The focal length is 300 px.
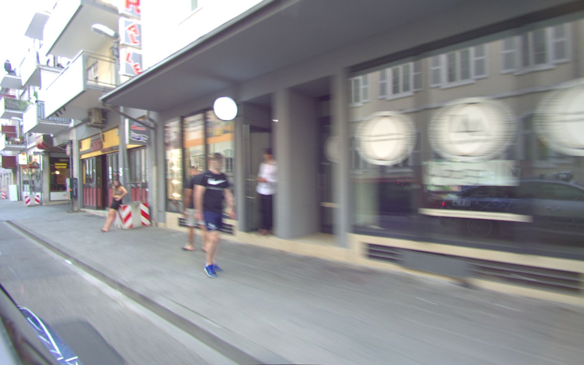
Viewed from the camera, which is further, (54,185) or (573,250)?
(54,185)

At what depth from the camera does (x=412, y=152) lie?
170 inches

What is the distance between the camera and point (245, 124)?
22.4 ft

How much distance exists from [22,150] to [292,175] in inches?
1244

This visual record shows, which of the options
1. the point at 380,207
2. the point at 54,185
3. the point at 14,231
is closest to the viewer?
the point at 380,207

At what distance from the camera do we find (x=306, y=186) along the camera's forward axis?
6195 millimetres

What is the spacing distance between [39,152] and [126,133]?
15.1 m

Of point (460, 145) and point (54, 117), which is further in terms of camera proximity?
point (54, 117)

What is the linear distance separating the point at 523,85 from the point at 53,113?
15700 mm

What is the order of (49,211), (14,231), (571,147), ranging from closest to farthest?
1. (571,147)
2. (14,231)
3. (49,211)

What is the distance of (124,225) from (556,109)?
10.2 metres

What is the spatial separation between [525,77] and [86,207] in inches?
694

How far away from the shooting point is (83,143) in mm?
15204

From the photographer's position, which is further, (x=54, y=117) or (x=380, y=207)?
(x=54, y=117)

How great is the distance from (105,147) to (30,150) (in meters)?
17.5

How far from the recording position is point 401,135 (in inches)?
173

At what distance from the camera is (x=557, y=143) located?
10.5ft

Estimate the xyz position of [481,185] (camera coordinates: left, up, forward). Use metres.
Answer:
(-2.40, -0.05, 3.75)

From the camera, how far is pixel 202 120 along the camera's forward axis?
7.77 meters

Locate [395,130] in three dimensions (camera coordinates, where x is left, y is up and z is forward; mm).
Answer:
(-1586, 727, 4445)

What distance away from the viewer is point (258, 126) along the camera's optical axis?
714cm

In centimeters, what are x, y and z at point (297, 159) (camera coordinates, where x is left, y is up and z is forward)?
(-19, 41, 599)

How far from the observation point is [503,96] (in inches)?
344
